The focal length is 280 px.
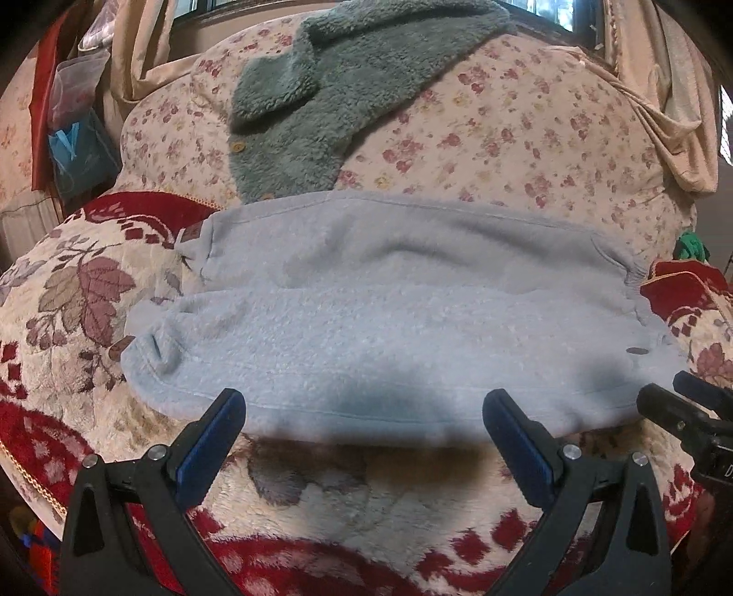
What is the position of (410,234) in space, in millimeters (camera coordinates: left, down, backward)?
(-66, -107, -391)

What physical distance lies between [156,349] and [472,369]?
0.306m

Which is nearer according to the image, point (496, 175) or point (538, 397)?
point (538, 397)

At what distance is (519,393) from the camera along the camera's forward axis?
22.0 cm

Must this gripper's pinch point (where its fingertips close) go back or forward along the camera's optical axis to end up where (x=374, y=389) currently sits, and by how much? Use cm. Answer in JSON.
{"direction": "forward", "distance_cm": 9.0}

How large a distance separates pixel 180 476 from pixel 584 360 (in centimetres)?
34.4

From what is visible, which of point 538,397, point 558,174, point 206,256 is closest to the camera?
point 538,397

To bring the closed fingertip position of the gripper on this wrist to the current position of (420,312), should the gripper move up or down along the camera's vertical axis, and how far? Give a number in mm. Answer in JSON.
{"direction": "up", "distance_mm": 31}

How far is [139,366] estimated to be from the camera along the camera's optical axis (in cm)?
19.4

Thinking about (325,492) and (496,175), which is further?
(496,175)

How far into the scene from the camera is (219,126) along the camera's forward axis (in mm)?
420

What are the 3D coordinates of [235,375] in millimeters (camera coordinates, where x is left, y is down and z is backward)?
(115, 60, -229)

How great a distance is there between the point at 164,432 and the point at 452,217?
456mm

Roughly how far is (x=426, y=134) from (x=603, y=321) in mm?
405

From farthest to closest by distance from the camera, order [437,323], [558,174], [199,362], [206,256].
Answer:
1. [558,174]
2. [206,256]
3. [437,323]
4. [199,362]

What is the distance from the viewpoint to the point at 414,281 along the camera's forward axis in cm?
38.8

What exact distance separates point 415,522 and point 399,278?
0.303m

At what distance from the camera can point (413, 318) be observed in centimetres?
30.2

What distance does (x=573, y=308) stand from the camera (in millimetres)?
298

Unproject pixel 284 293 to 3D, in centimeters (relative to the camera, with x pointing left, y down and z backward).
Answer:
(9.4, -1.8, -32.4)

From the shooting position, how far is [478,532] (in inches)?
5.57

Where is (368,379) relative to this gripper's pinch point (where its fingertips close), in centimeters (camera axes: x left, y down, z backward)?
(-0.4, 2.4, -9.9)

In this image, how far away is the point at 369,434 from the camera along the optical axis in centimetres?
18.3

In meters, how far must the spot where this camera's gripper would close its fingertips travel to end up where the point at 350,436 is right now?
0.075

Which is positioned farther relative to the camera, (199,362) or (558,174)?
(558,174)

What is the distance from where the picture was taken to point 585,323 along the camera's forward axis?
0.275 meters

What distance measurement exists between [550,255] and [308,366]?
414 millimetres
